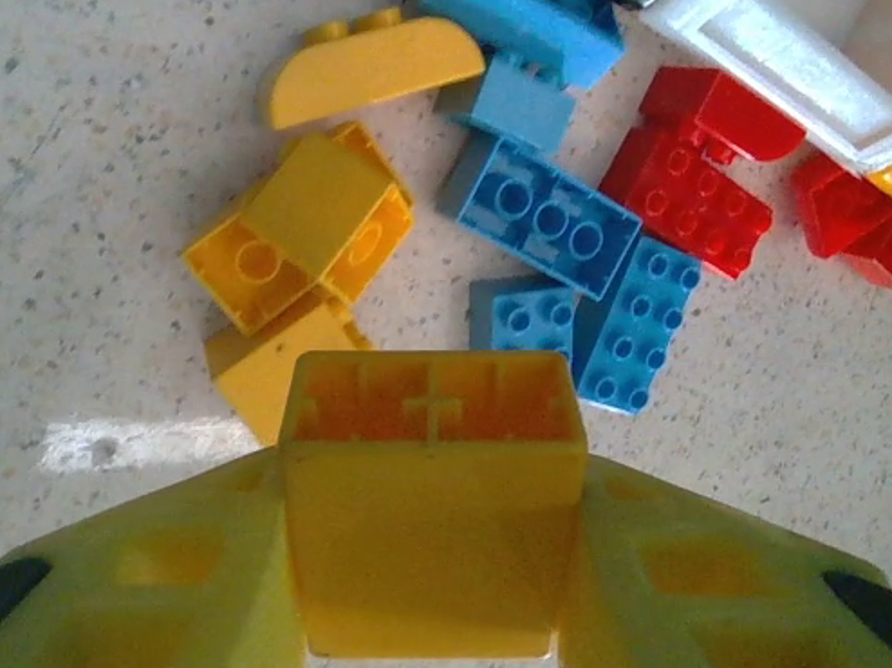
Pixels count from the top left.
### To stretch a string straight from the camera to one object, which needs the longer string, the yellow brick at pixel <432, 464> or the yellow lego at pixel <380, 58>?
the yellow lego

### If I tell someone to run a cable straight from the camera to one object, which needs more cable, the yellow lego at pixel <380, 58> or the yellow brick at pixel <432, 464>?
the yellow lego

